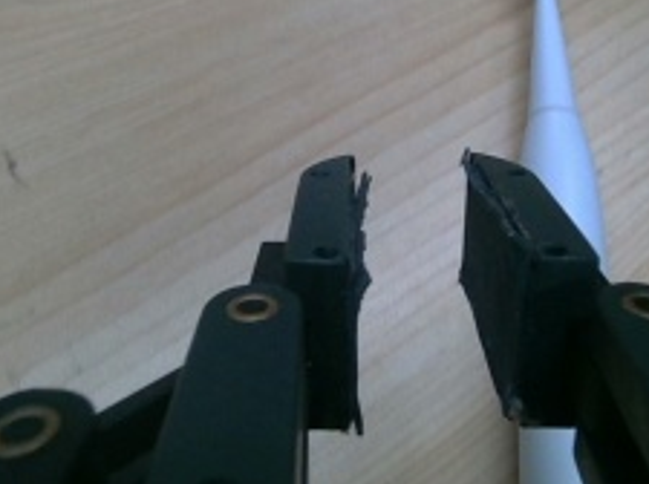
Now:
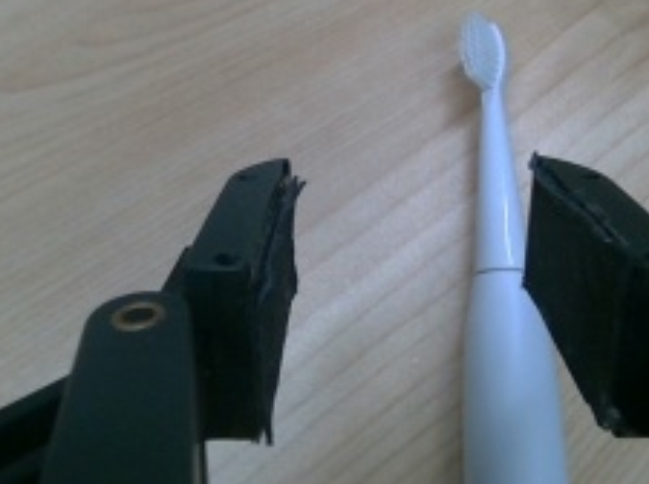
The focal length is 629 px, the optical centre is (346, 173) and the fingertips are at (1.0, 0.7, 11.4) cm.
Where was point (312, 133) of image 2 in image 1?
[386, 15]
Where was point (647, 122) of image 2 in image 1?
out of view
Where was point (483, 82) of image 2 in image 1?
out of view
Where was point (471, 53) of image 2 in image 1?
out of view
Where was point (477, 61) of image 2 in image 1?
out of view
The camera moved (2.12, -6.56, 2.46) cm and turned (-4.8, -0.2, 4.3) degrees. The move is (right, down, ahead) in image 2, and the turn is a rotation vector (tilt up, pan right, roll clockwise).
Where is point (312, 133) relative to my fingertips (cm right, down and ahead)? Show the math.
Match in image 1: (386, 15)
Lens distortion: small
Corrected for the turn = (386, 15) rotated by (4.8, 0.2, -4.3) degrees = (375, -45)
Shift in y = -45 - 133 = -178 px
Pixels from centre = -45 - 173 = -218 px
Depth = (focal length * move down - pixels from centre * move ahead) / shift = (629 * (-6.56) - (-218) * 2.46) / (-178) = (-4126.24 - (-536.28)) / (-178) = -3589.96 / (-178) = 20.2 cm
Right of the camera = (x - centre x) * depth / focal length = (312 - 346) * 20.2 / 629 = -1.1 cm
Down from the camera = (y - centre y) * depth / focal length = (133 - 173) * 20.2 / 629 = -1.3 cm
From the fingertips = (right, down, depth) - fingertips = (-1.1, -1.3, 20.2) - (1.0, 0.7, 11.4) = (-2.1, -2.0, 8.8) cm
Between the fingers? no
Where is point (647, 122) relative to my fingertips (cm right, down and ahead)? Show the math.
Match in image 1: out of view, so can't triangulate
Depth ~ 20.1 cm
Right of the camera = (x - centre x) * depth / focal length = (647 - 346) * 20.1 / 629 = 9.6 cm
Down from the camera = (y - centre y) * depth / focal length = (122 - 173) * 20.1 / 629 = -1.6 cm
From the fingertips = (right, down, depth) - fingertips = (9.6, -1.6, 20.1) - (1.0, 0.7, 11.4) = (8.6, -2.3, 8.7) cm
Between the fingers? no
